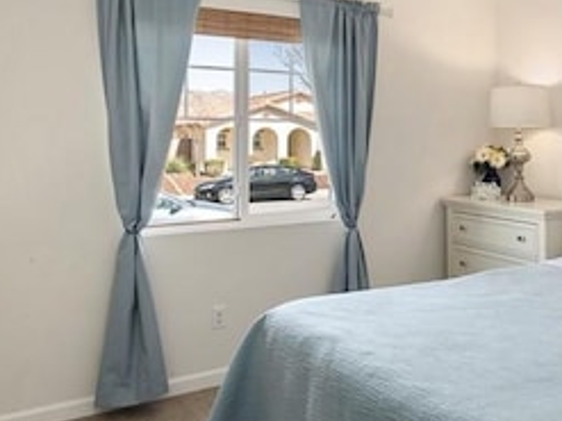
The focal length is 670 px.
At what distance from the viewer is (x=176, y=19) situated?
348cm

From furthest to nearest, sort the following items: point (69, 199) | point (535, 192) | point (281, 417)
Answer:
1. point (535, 192)
2. point (69, 199)
3. point (281, 417)

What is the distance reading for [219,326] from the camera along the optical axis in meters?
3.80

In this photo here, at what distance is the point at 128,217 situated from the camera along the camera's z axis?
350 centimetres

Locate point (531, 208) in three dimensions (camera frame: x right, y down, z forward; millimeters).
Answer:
(1367, -4, 3518)

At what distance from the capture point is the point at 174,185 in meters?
3.77

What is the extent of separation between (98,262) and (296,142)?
120 cm

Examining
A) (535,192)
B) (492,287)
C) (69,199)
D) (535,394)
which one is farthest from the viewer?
(535,192)

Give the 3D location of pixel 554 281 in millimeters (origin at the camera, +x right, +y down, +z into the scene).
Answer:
(1125, 300, 2656)

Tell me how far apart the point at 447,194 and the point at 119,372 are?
2085mm

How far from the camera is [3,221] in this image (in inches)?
133

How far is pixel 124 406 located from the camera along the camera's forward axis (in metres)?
3.55

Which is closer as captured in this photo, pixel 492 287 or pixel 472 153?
pixel 492 287

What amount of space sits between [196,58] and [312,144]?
81 centimetres

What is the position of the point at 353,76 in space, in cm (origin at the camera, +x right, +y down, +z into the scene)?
(42, -77, 383)

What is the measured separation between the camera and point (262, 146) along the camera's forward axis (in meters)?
3.90

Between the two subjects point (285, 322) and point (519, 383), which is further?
point (285, 322)

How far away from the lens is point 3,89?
3309 millimetres

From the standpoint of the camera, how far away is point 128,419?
3480 mm

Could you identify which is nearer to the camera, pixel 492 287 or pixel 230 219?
pixel 492 287

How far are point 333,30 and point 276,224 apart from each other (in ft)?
3.70

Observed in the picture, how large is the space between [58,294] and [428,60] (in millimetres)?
2380

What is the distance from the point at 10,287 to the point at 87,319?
36 cm
